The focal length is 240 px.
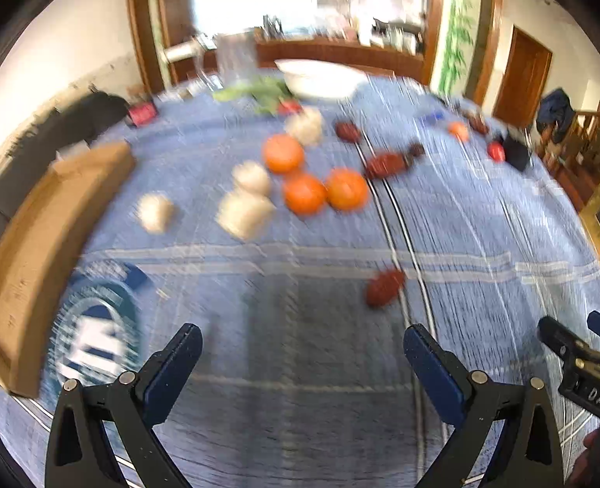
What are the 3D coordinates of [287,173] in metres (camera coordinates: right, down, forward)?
(-0.011, -0.062, 0.203)

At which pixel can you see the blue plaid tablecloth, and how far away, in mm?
(304, 343), 120 mm

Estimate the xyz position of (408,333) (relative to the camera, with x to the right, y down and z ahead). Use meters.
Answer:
(0.051, 0.041, 0.097)

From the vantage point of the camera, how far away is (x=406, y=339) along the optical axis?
99 millimetres

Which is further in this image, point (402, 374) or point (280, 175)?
point (280, 175)

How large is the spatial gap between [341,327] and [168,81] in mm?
1655

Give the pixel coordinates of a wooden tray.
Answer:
(44, 241)

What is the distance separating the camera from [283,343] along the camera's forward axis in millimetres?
120

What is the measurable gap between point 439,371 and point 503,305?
11.4cm

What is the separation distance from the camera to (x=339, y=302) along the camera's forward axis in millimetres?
135

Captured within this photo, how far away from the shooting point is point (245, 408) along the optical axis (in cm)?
9.7

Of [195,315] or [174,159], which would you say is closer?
[195,315]

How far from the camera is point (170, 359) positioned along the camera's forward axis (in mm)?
72

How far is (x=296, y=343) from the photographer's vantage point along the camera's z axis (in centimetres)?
12.0

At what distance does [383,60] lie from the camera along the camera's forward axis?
668mm

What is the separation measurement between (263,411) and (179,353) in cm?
5.3

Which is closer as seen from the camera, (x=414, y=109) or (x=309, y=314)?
(x=309, y=314)

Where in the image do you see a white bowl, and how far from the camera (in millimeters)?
(320, 76), 285 millimeters

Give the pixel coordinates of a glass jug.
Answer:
(236, 60)

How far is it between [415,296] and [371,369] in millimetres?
54

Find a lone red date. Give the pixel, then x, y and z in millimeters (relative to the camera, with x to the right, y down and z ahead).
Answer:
(383,288), at (47, 24, 125)

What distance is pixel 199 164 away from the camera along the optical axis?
9.08 inches
